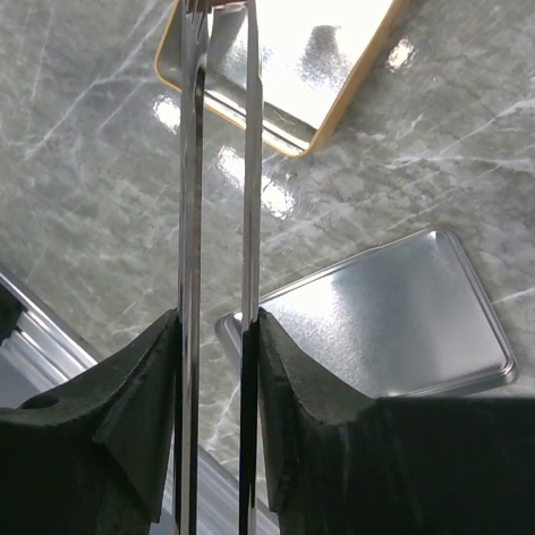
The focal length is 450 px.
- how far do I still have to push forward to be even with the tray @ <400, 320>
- That'd be 9.1 centimeters.
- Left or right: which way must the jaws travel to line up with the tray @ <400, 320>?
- Right, no doubt.
